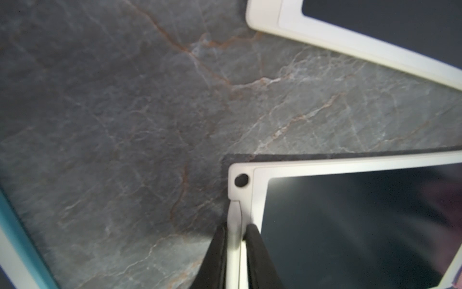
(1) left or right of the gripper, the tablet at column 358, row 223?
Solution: right
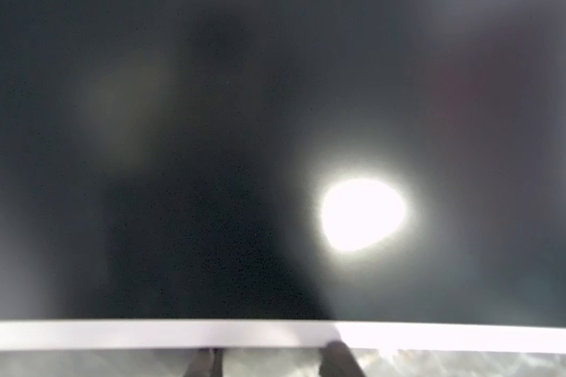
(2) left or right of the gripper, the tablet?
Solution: left
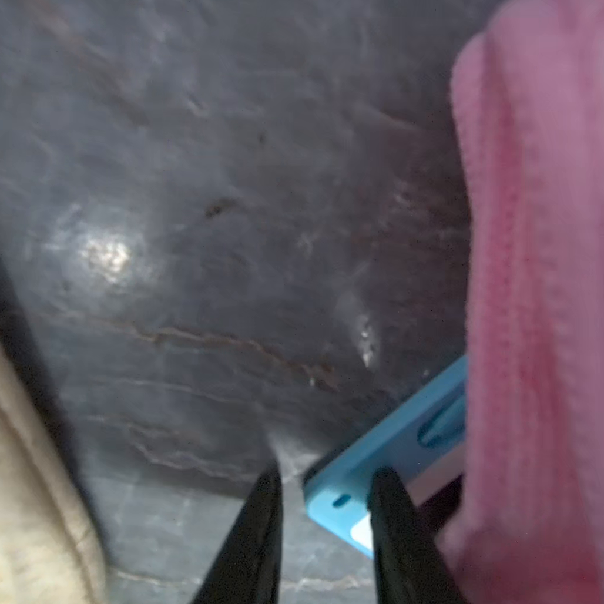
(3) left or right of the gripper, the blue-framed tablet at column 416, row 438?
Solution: right
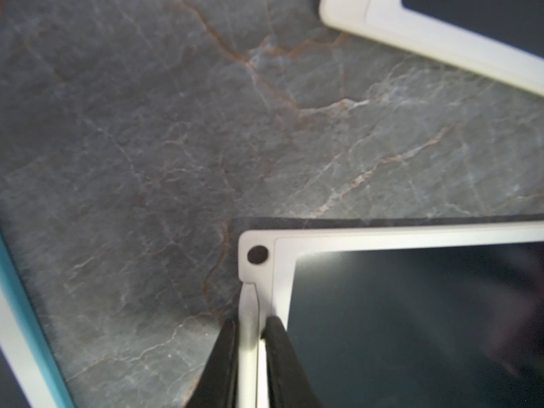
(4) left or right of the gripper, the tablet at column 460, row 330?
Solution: right
